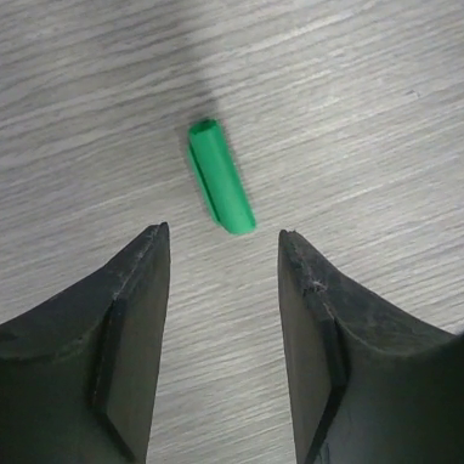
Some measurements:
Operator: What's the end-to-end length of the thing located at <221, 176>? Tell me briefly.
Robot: Around 4.4 centimeters long.
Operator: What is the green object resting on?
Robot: The green object is lying on a grey surface that looks like wood.
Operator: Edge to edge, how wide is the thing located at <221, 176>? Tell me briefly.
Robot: 1.5 centimeters or so.
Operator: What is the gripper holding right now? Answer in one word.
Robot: Nothing
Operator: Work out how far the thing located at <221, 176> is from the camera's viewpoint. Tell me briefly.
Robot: It's roughly 17.7 centimeters from the lens.
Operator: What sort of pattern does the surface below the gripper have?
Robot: It has a streaky, wood-like grain in pale grey.
